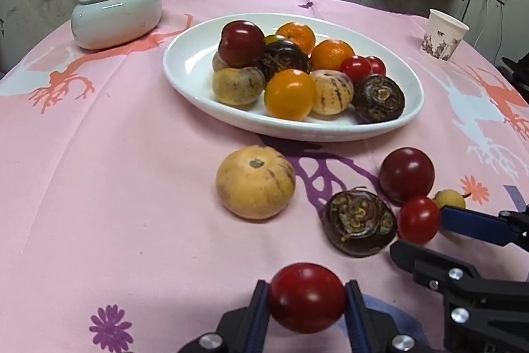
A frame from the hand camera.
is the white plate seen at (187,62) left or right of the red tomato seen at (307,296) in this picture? Left
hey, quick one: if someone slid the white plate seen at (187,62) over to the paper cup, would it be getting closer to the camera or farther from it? Farther
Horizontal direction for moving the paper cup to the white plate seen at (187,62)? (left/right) Left
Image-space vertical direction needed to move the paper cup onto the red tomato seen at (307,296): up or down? Down
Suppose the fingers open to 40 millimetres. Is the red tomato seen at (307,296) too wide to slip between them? No
